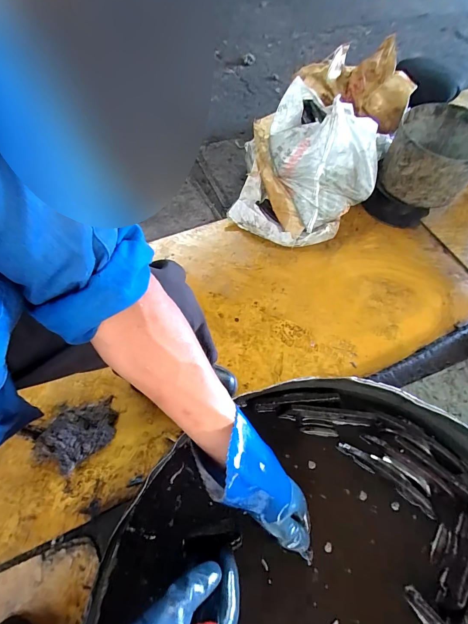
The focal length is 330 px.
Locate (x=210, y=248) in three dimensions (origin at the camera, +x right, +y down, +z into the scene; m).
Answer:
(-0.084, -0.214, 1.121)

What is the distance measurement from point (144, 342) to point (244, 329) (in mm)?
673

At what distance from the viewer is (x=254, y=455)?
354mm

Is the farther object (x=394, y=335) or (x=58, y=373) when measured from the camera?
(x=394, y=335)

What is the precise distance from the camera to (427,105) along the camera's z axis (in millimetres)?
1062

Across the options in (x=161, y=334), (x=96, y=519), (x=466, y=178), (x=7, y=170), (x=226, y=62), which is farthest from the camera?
(x=226, y=62)

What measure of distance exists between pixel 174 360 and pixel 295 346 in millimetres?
683

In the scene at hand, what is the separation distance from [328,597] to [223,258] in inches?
35.24

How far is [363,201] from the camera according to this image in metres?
1.174

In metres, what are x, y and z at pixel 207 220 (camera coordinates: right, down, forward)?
(-0.098, -0.319, 1.160)

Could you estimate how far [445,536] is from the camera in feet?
1.478

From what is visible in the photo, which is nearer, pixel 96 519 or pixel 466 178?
pixel 96 519

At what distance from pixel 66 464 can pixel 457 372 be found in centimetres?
102.6

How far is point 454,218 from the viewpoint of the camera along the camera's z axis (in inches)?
48.87

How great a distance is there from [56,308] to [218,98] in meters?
1.486

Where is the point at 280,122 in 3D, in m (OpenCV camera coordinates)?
(0.145, -0.608, 1.076)

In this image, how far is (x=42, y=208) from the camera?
0.221 metres

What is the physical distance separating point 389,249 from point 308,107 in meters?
0.545

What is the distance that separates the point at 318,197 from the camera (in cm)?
110.4

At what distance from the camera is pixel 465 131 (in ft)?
3.505

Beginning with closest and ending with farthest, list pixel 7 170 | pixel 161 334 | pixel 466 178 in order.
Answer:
pixel 7 170, pixel 161 334, pixel 466 178

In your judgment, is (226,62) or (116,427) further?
(226,62)

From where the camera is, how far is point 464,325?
102.7 cm
